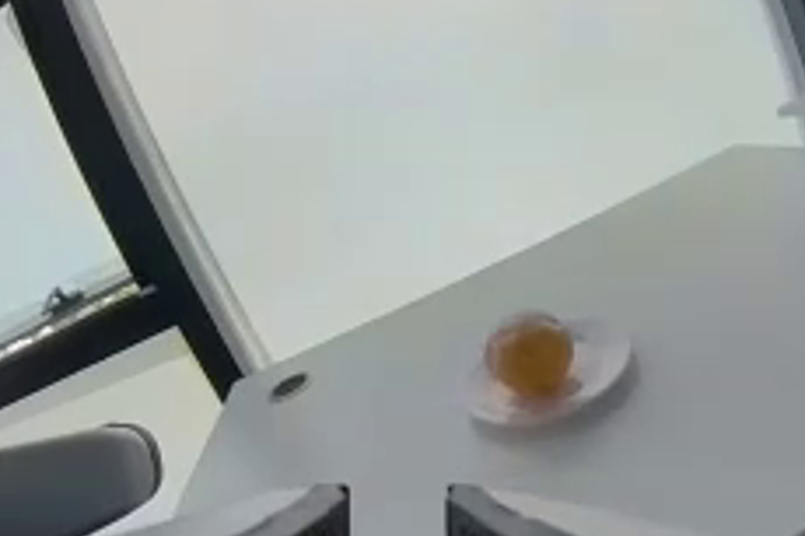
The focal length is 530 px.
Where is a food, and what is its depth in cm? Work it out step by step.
Location: (530, 355)
Edge pixels: (484, 357), (572, 357)
Size in the image = 572 − 484 = 88 px
True size ≈ 6.7 cm
Depth = focal length × true size / size in the image = 530 × 6.7 / 88 = 40.4 cm
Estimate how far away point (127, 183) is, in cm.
95.9
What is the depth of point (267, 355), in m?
1.13
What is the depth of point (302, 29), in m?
1.06
